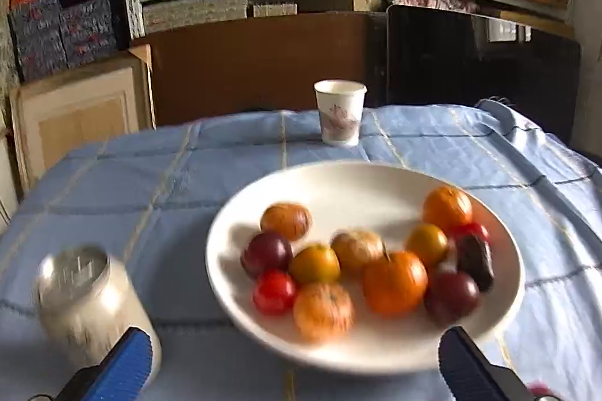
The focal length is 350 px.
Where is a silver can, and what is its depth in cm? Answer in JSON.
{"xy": [87, 299], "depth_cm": 16.4}
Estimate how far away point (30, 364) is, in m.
0.21
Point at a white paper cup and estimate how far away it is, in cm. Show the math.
Pixel: (339, 99)
Opposite edges: (318, 109), (361, 116)
Span in pixels = √((361 - 318)² + (116 - 109)²) = 44 px
Physical span ≈ 6.1 cm
Depth = focal length · physical span / span in pixels = 350 · 6.1 / 44 = 48.5 cm
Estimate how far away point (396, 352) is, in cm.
21.3
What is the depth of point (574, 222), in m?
0.32
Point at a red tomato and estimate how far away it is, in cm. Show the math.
Pixel: (275, 289)
Opposite edges: (267, 314), (282, 271)
Span in pixels = √((282 - 267)² + (314 - 271)²) = 46 px
Physical span ≈ 3.1 cm
Depth = focal length · physical span / span in pixels = 350 · 3.1 / 46 = 23.6 cm
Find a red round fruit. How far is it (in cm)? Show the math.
Pixel: (269, 250)
Opposite edges: (240, 259), (290, 246)
Span in pixels = √((290 - 240)² + (259 - 246)²) = 52 px
Physical span ≈ 3.9 cm
Depth = focal length · physical span / span in pixels = 350 · 3.9 / 52 = 26.2 cm
